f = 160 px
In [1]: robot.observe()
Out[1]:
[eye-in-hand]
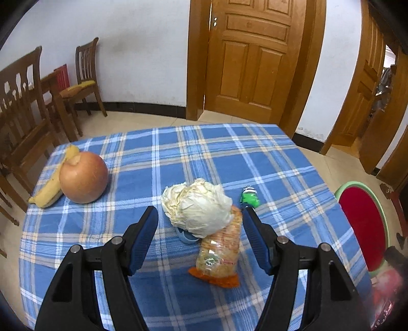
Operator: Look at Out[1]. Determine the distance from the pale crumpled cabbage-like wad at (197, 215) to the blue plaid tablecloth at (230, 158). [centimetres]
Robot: ~15.5 cm
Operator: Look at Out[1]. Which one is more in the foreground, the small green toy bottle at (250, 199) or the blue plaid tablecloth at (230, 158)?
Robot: the small green toy bottle
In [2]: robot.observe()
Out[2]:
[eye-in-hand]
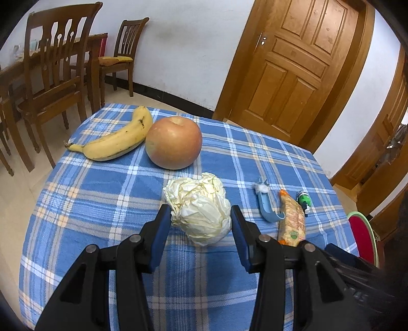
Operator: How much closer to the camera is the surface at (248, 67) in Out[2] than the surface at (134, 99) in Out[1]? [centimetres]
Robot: 19.3 cm
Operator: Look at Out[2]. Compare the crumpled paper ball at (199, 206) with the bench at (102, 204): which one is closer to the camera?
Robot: the crumpled paper ball
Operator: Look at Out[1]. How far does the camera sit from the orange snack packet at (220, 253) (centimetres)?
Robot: ~13.2 cm
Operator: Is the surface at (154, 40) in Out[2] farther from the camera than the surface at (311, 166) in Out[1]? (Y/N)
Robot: Y
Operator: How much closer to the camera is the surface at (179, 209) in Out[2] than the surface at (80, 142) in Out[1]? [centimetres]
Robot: 15.2 cm
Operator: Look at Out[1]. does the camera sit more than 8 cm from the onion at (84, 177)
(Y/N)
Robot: Y
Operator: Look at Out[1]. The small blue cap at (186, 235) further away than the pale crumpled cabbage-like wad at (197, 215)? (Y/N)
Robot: Y
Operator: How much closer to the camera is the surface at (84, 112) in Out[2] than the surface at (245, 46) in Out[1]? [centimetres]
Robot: 25.1 cm
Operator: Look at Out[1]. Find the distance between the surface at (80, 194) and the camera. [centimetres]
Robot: ~14.8 cm
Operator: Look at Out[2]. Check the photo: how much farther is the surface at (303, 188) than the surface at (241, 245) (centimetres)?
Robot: ~17.7 cm
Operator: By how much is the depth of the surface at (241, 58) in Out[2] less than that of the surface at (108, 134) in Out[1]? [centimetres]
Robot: 26.9 cm
